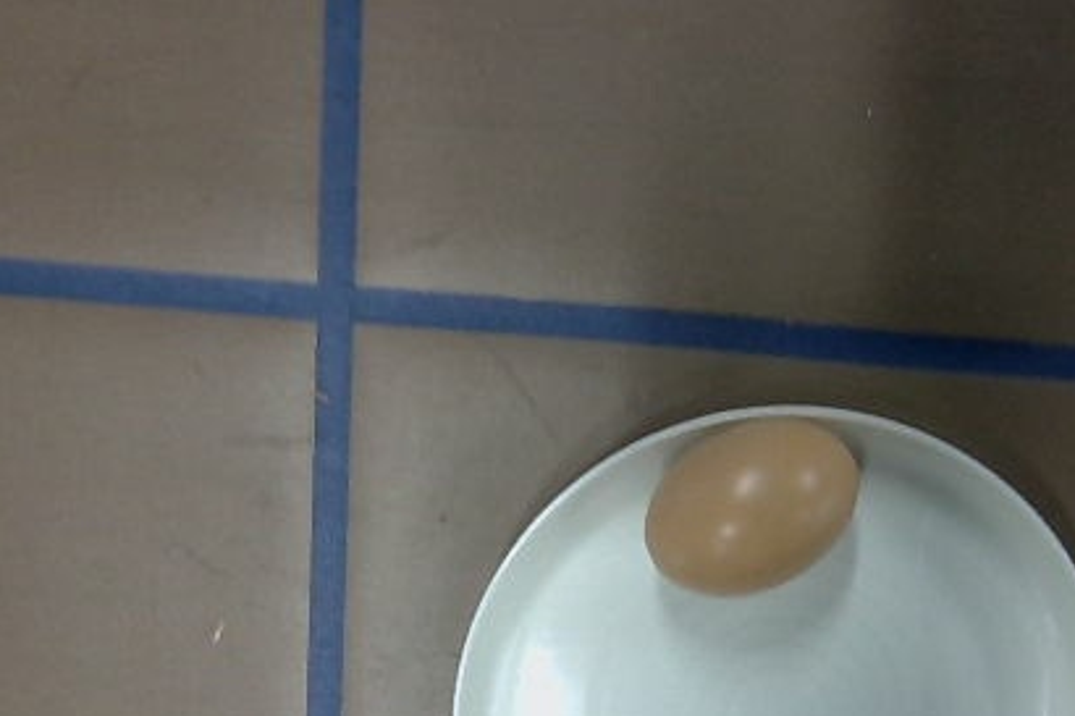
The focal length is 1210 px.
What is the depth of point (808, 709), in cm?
34.9
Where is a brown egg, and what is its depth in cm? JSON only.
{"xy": [753, 504], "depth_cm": 30.5}
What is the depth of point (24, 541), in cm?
34.1
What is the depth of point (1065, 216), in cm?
32.7
